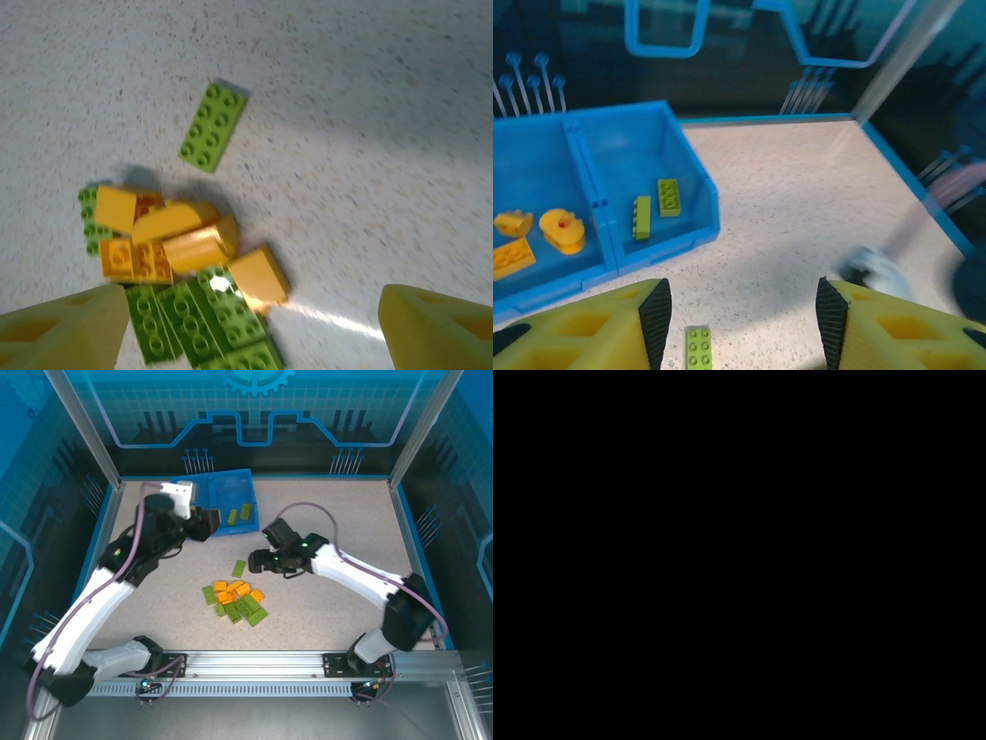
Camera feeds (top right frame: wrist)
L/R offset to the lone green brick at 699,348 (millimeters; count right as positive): -58
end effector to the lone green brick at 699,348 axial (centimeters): 18.3
